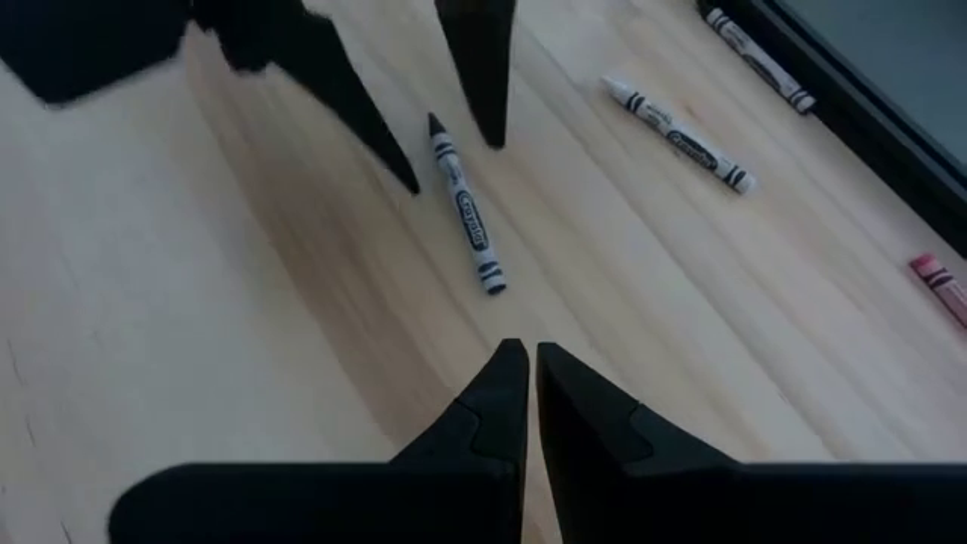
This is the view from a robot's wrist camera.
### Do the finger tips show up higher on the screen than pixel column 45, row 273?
No.

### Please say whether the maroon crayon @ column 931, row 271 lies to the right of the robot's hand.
yes

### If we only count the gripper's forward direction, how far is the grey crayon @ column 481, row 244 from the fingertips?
4.0 inches more.

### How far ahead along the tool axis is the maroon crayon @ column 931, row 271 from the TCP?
That'd be 4.7 inches.

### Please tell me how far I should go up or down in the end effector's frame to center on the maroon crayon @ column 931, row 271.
Move 0.9 inches down.

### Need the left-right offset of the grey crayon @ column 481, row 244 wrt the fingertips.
My estimate is 0.6 inches left.

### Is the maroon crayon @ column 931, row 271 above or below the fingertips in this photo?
In the photo, the maroon crayon @ column 931, row 271 is above the fingertips.

